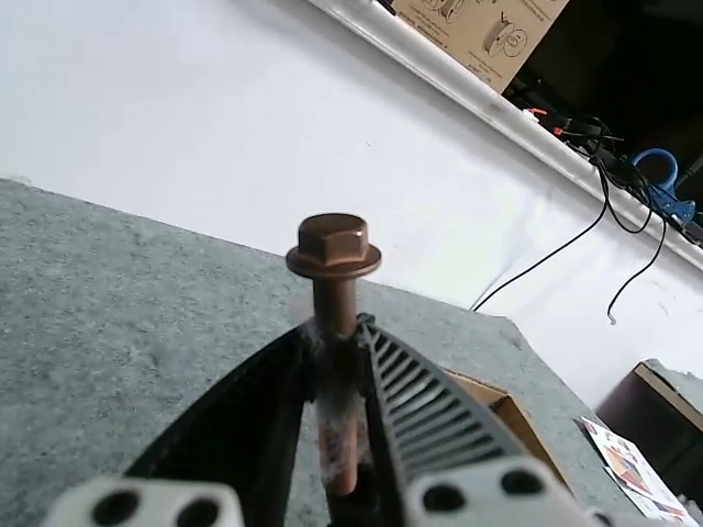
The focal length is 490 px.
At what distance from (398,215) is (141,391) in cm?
39.3

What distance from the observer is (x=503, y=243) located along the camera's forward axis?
715 millimetres

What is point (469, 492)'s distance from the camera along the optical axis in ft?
0.243

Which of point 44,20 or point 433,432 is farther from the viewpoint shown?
point 44,20

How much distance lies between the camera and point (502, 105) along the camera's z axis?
56.1 cm

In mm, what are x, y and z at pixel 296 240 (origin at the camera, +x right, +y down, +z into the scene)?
(-64, -25, 562)

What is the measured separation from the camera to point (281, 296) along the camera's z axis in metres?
0.457

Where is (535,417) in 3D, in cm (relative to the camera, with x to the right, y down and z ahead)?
(19.0, 16.1, 51.6)

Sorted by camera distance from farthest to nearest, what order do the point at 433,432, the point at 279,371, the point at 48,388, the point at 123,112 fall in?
the point at 123,112
the point at 48,388
the point at 279,371
the point at 433,432

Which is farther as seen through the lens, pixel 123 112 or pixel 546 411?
pixel 546 411

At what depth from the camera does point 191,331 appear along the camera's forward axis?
0.348m

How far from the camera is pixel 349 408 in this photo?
0.123m

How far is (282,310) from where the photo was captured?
43.8 centimetres

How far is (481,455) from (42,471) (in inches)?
8.31

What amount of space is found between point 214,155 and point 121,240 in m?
0.122

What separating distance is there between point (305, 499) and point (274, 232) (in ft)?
1.049

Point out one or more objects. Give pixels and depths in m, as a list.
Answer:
- copper bolt (335, 286): 0.108 m

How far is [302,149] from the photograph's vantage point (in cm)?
50.3
